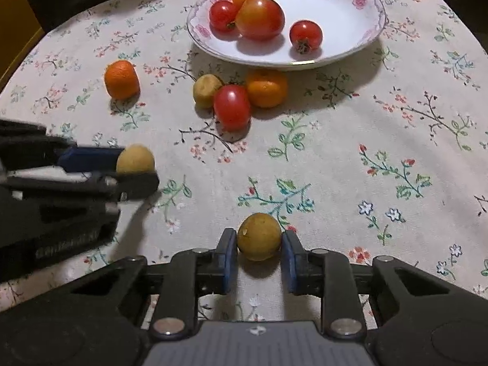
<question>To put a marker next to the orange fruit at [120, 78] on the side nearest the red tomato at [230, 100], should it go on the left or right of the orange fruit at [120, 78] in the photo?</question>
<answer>right</answer>
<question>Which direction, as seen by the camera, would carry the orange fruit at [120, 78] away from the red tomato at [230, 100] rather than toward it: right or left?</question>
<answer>left</answer>
